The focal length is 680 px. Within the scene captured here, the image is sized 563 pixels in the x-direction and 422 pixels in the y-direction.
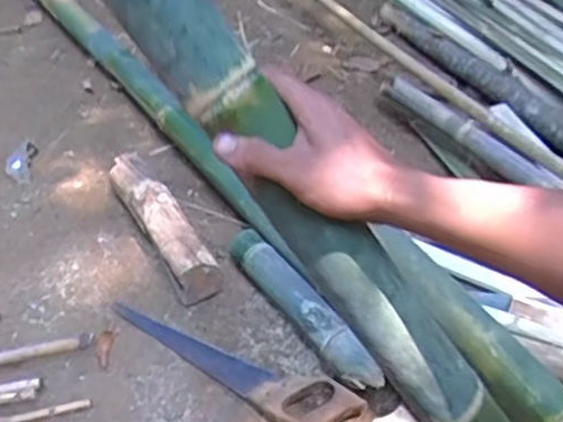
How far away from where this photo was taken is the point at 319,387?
3.201 ft

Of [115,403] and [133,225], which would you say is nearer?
[115,403]

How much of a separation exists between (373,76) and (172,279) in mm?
985

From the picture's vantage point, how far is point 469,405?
545mm

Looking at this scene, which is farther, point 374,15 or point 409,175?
point 374,15

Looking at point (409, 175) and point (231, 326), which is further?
point (231, 326)

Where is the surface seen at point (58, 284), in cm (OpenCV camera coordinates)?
(-38.9, 12.9, 117.9)

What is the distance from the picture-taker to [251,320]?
3.624 ft

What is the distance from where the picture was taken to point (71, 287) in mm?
1177

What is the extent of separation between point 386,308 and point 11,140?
137.9cm

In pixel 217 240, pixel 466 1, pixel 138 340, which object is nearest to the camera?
pixel 138 340

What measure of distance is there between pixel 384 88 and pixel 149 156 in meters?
0.617

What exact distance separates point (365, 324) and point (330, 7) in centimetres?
176.6

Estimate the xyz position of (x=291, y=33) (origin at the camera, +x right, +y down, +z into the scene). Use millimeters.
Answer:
(32, -571, 2171)

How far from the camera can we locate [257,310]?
111.9 cm

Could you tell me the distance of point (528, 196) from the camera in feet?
1.388

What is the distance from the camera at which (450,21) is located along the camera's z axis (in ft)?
7.053

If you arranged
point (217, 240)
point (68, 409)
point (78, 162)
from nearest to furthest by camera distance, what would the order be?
1. point (68, 409)
2. point (217, 240)
3. point (78, 162)

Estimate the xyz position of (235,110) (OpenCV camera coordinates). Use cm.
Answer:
(-3.1, -6.8, 45.8)

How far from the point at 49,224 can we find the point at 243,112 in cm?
98.4

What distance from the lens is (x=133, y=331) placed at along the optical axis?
1.086 metres

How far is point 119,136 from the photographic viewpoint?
5.197 ft

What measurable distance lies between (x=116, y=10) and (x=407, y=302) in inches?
11.81
